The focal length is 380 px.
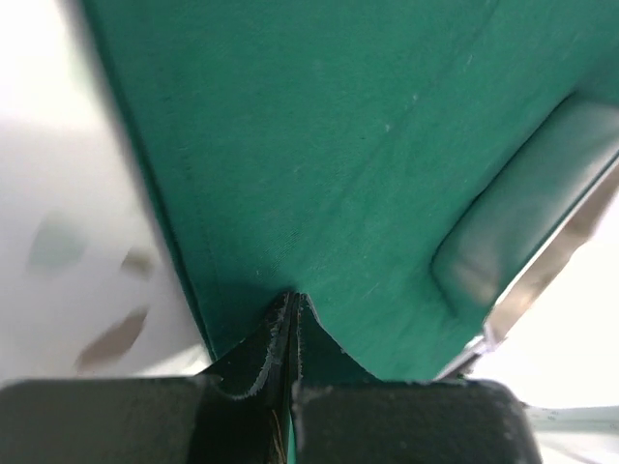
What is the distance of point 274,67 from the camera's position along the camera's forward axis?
0.087m

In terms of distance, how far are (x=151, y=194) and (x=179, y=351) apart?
0.202 ft

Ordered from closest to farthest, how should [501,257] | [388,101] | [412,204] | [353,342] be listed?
[388,101], [412,204], [501,257], [353,342]

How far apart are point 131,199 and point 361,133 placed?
7.2 cm

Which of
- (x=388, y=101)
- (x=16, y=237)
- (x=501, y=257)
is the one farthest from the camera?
(x=501, y=257)

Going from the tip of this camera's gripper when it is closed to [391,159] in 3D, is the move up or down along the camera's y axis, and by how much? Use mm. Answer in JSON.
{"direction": "up", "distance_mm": 52}

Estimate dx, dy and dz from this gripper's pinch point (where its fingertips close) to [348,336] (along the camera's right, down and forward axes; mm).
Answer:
(27, 33, 64)

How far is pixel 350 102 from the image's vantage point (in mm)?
110

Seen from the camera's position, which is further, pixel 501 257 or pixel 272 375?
pixel 501 257

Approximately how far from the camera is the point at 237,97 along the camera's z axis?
0.086 m

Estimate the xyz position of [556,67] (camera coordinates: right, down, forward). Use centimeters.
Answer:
(11.6, -8.1, 17.9)

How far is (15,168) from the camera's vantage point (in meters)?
0.065

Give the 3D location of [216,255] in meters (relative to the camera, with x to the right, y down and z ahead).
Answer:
(-0.029, 0.006, 0.109)

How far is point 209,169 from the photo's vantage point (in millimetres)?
92

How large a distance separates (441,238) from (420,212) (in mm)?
46

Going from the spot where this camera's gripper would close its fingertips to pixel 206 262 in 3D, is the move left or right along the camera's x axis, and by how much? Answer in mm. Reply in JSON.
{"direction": "left", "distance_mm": 23}

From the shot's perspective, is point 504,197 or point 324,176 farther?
point 504,197

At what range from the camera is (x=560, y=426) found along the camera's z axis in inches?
18.40

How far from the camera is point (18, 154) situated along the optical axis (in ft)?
0.210

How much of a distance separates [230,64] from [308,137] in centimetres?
3.3

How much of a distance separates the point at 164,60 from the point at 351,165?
70 millimetres

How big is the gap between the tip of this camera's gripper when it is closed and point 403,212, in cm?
6.3

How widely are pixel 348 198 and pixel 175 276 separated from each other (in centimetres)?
6.5

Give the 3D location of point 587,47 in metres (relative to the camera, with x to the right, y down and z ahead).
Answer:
(0.137, -0.094, 0.188)

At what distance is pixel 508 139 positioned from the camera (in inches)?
7.71

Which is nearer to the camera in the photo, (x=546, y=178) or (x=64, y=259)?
(x=64, y=259)

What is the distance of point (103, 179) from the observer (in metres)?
0.076
